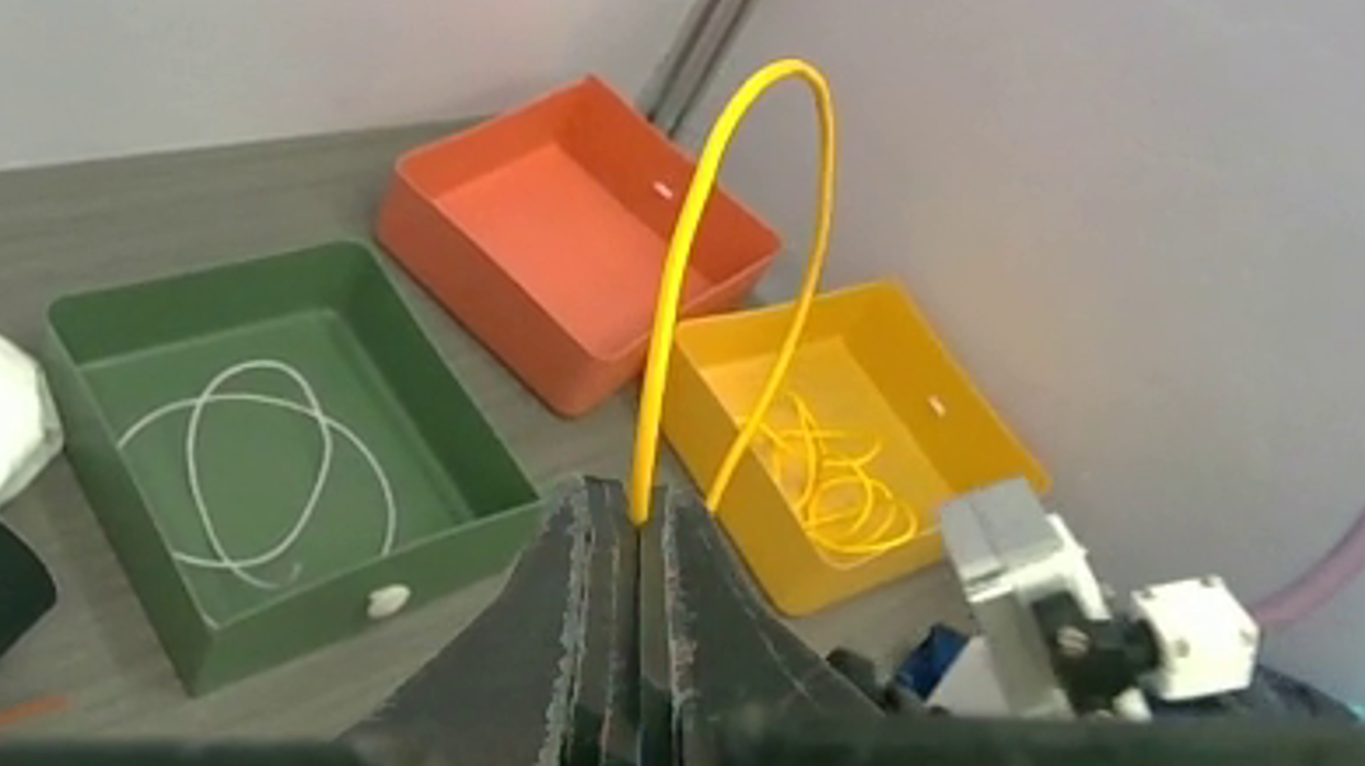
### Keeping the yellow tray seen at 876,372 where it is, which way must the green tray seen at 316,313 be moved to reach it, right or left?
Right

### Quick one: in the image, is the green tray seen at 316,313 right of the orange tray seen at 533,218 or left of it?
Left

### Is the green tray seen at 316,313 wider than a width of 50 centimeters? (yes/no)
No

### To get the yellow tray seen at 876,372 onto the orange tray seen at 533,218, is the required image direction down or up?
Up

